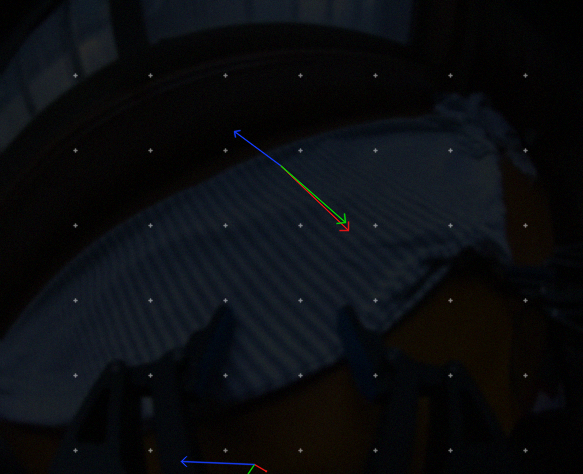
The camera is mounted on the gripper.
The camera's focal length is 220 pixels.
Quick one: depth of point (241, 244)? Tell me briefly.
Estimated at 5.9 inches.
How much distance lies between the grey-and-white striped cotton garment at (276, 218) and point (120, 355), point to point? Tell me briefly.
Roughly 5.8 inches in a straight line.
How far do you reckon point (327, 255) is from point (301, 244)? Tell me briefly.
About 0.8 inches apart.
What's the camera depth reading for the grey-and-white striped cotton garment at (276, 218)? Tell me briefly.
The camera is 6.3 inches from the grey-and-white striped cotton garment at (276, 218).
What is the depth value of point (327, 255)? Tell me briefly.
It's 5.9 inches away.
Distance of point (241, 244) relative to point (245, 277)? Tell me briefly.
Around 1.0 inches.
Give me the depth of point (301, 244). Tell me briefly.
That's 6.0 inches.
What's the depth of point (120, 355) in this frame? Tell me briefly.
Point (120, 355) sits about 3.9 inches away.
